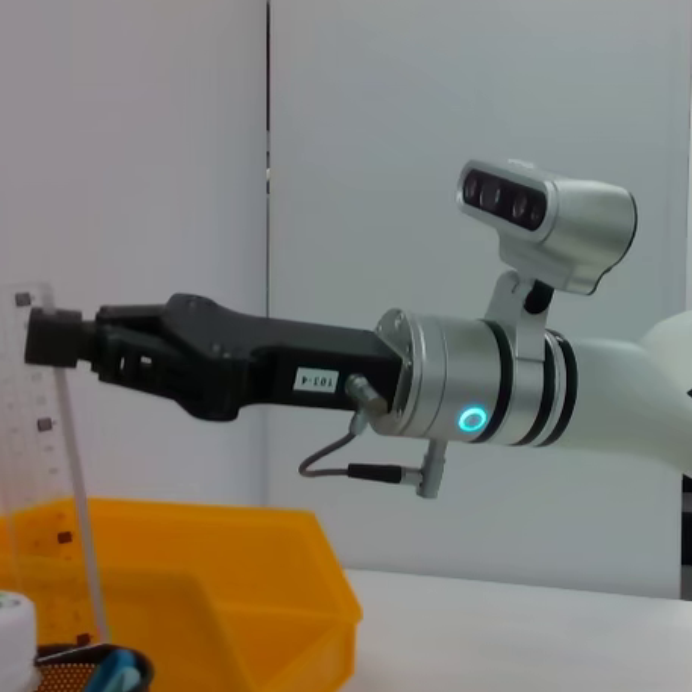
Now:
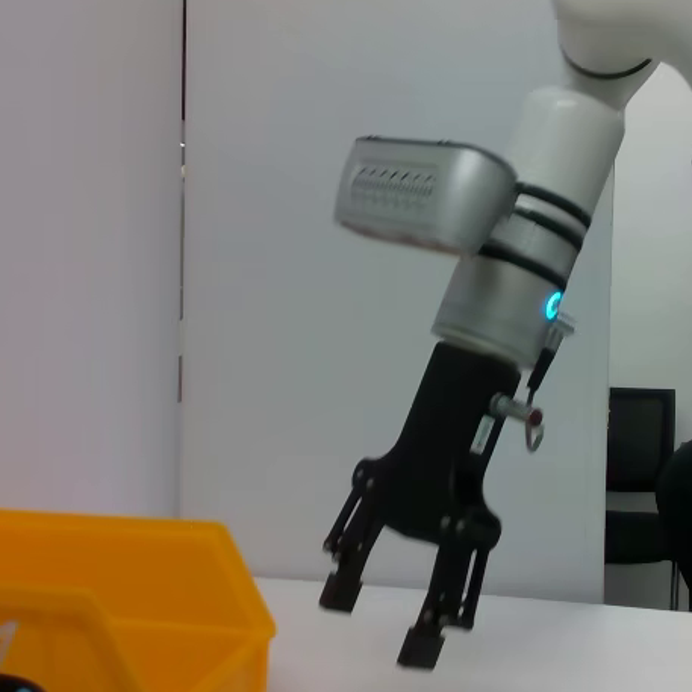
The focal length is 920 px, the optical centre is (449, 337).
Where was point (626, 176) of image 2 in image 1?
out of view
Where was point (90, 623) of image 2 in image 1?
[195, 600]
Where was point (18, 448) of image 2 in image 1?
[123, 443]
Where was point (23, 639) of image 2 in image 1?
[134, 616]
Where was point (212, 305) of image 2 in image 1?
[297, 308]
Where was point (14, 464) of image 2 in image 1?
[119, 458]
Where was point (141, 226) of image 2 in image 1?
[231, 234]
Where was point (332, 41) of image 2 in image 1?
[408, 53]
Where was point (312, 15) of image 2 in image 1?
[389, 29]
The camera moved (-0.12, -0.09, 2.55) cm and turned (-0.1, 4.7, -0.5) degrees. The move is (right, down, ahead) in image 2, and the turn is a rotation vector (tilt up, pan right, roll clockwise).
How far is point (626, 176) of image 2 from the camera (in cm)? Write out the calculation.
Same point in image 1: out of view, so can't triangulate
Estimated depth ≈ 279.1 cm
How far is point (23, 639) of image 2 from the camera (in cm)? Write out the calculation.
Same point in image 1: (134, 616)
Lens distortion: small
Without the rotation = (134, 616) rotated by (0.1, -4.7, 0.5) degrees = (45, 620)
Shift in x = 45 - 23 = 22 px
Pixels from centre = 45 - 449 = -404 px
Depth = (focal length · move right - pixels from centre · move ahead) / shift = (920 · (-0.12) - (-404) · 2.55) / 22 = (-110.4 - (-1030.2)) / 22 = 919.8 / 22 = 41.8 cm
